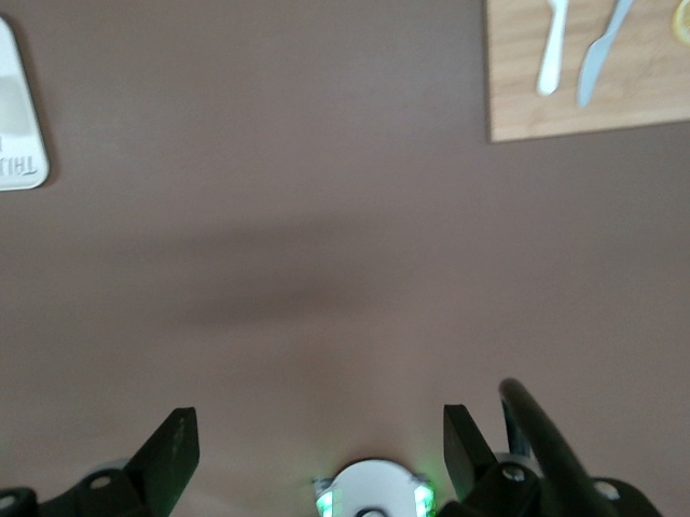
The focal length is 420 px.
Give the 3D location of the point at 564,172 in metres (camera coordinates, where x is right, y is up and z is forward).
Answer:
(0.285, 0.115, 0.545)

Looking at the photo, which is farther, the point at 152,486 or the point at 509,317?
the point at 509,317

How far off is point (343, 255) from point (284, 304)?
0.377 ft

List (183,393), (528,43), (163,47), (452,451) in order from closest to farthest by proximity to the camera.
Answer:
(452,451) → (528,43) → (163,47) → (183,393)

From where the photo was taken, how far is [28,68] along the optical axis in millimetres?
542

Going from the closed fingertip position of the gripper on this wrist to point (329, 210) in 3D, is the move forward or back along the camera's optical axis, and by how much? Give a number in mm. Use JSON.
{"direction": "forward", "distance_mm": 409}

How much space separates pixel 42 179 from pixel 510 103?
2.085 feet

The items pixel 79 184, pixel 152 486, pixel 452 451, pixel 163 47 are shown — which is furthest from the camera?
pixel 79 184

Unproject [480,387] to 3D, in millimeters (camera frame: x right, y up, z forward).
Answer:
(202, -194, 633)

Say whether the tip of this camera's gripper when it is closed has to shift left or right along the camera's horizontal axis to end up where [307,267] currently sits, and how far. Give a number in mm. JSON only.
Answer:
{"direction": "left", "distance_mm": 46}

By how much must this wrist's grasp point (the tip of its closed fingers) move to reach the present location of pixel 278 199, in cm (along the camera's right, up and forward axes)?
(-8.3, 14.3, 40.9)

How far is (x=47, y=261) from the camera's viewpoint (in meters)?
0.612

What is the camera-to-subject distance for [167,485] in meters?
0.125

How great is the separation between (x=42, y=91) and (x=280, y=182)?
1.105ft

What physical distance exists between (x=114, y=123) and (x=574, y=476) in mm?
632

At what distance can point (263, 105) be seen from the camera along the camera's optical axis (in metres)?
0.540

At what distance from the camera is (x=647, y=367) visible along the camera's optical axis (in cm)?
61.3

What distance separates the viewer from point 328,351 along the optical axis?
24.81 inches

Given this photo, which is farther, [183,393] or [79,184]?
[183,393]

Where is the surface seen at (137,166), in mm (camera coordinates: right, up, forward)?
(-288, 129, 569)

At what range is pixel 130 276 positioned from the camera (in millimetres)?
612

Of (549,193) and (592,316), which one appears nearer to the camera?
(549,193)

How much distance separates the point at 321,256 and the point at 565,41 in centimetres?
40.3

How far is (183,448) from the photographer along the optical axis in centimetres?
13.7

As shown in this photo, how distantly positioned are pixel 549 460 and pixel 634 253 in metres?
0.585

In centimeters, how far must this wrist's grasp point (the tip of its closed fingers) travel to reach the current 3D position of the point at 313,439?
56.0

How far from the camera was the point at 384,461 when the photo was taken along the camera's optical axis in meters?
0.676
